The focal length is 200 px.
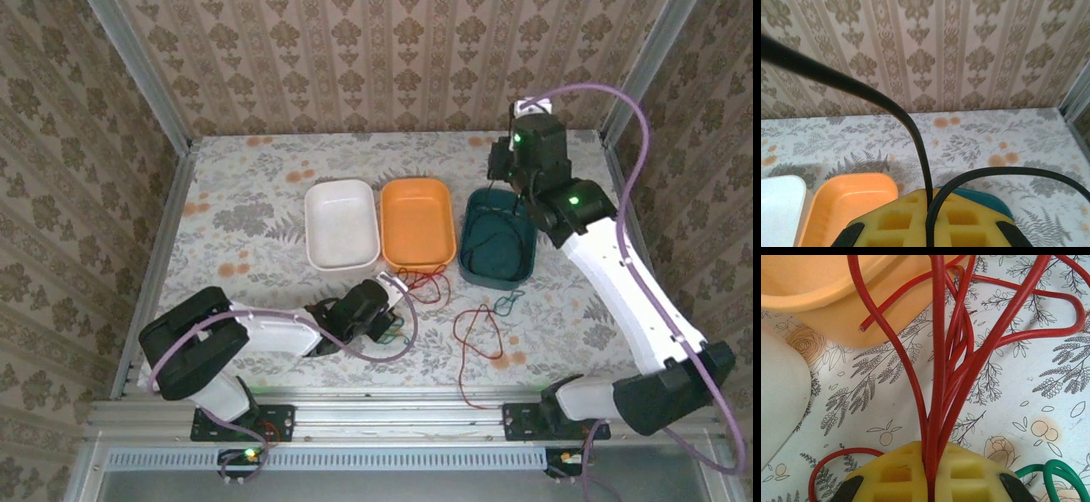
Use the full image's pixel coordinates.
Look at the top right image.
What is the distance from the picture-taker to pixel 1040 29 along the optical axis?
1.388 feet

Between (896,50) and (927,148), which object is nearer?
(896,50)

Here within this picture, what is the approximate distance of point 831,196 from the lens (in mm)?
416

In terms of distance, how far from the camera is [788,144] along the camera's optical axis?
1.781ft

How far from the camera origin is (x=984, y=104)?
0.592 meters

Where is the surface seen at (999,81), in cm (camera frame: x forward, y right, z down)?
(52.8, 19.2, -11.1)

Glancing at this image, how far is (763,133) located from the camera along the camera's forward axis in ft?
1.869

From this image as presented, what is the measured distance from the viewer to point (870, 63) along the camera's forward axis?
1.588ft

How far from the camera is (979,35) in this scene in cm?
43.3

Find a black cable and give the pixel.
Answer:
(915,133)

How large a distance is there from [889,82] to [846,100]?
14.7 centimetres

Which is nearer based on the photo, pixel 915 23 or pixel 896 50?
pixel 915 23

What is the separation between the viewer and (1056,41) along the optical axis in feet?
1.455

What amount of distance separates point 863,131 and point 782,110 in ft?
0.902

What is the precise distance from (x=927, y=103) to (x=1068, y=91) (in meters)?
0.396

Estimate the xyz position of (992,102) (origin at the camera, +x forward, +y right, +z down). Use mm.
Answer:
(585, 190, -62)

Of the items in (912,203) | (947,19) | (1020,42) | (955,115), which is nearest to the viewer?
(912,203)

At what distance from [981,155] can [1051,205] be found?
0.175 metres
